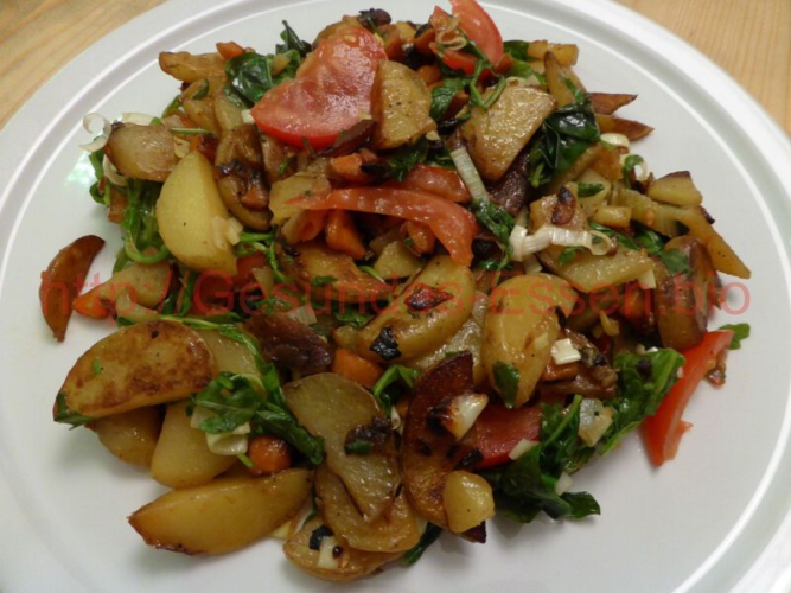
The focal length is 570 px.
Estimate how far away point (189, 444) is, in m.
0.148
